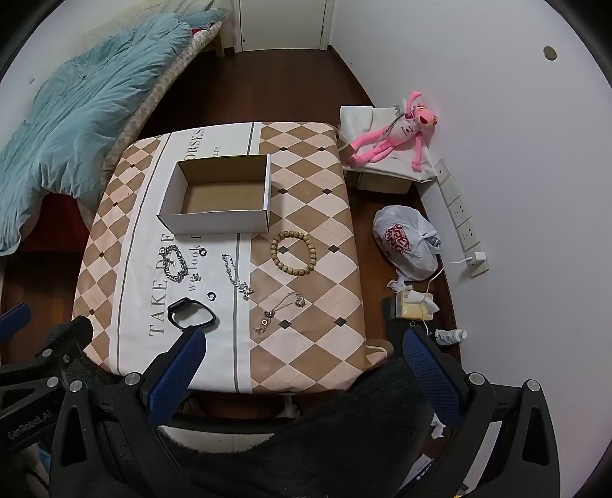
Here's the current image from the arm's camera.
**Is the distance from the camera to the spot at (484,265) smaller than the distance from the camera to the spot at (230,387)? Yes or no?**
no

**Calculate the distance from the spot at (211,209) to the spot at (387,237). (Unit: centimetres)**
57.2 centimeters

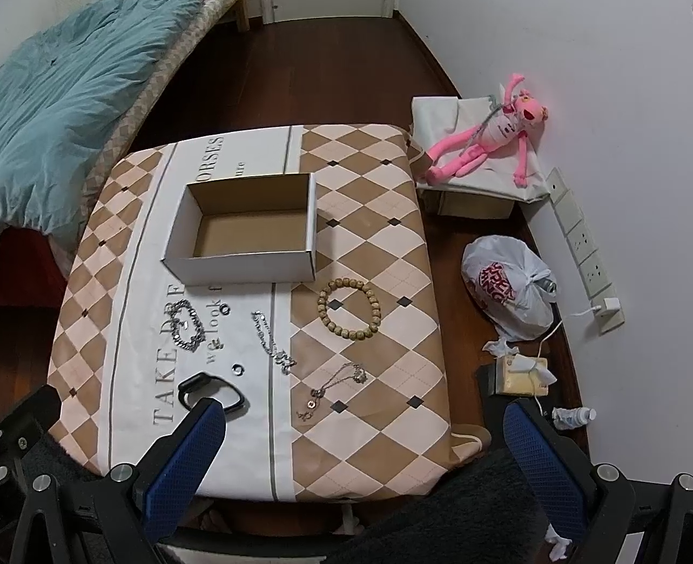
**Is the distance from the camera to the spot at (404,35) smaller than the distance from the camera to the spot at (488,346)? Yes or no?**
no

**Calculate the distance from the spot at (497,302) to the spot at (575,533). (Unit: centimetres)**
74.6 centimeters

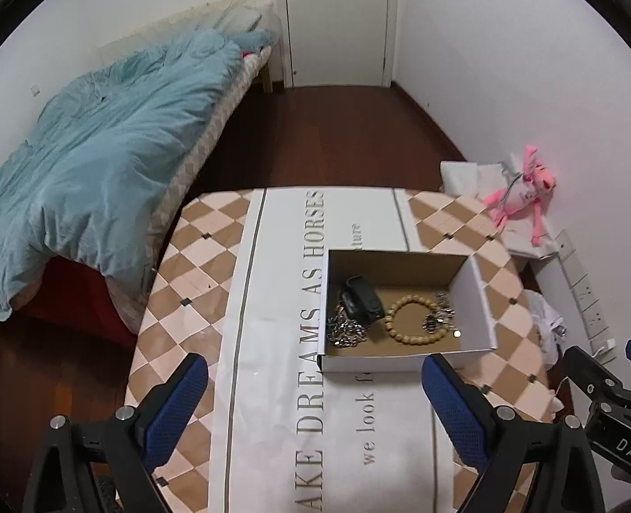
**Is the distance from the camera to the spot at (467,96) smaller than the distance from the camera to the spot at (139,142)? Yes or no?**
no

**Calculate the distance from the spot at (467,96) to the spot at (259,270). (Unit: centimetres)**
134.4 centimeters

